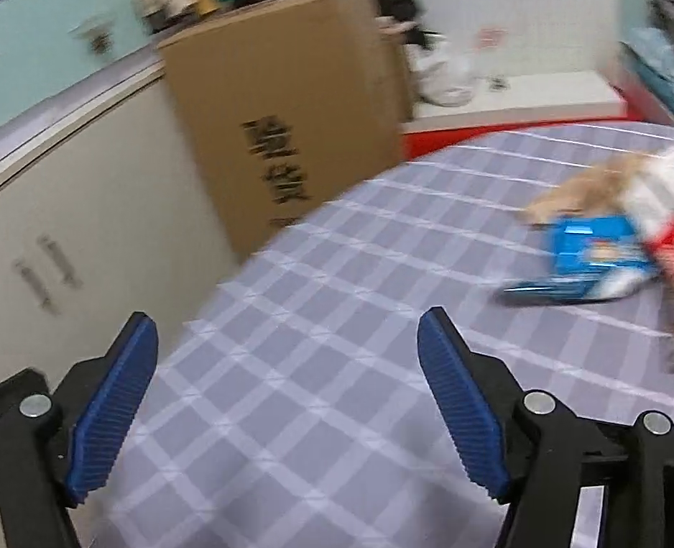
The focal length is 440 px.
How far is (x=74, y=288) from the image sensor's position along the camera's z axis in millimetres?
725

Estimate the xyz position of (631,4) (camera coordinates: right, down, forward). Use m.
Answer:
(0.990, -0.792, 0.994)

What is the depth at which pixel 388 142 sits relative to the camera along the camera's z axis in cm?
97.1

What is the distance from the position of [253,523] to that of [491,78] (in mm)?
1487

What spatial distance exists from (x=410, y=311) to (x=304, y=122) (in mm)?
719

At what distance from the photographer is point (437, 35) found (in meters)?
1.205

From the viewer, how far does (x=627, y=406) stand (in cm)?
16.7

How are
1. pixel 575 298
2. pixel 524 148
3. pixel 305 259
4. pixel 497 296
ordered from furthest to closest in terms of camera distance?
pixel 524 148 > pixel 305 259 > pixel 497 296 > pixel 575 298

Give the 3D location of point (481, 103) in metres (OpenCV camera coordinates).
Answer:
(0.437, -0.485, 1.192)

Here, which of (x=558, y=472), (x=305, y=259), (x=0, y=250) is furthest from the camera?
(x=0, y=250)

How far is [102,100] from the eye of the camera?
772 millimetres

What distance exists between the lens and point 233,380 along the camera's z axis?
0.789 feet

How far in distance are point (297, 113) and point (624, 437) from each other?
2.894 ft

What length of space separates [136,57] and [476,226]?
39.23 inches

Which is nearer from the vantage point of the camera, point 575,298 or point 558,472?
point 558,472

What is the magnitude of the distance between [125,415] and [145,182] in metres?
0.910

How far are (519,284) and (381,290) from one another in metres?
0.083

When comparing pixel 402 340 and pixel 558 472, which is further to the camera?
pixel 402 340

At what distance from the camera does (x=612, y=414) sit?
0.548 feet

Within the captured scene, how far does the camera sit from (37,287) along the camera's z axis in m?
0.645

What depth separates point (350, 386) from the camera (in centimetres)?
22.2

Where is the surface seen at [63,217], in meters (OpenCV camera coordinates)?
(-0.495, -0.088, 0.692)

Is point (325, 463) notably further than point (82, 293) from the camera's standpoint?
No
